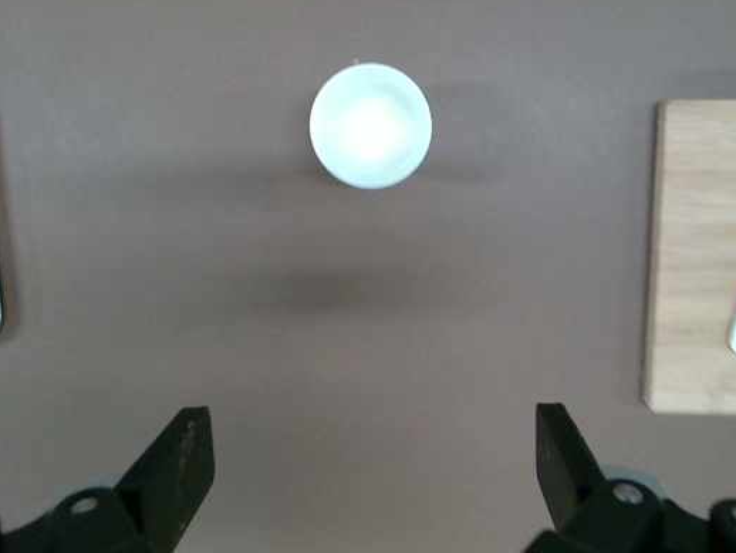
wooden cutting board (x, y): (704, 297)
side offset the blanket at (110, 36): No blanket in this image
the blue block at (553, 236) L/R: Not in this picture
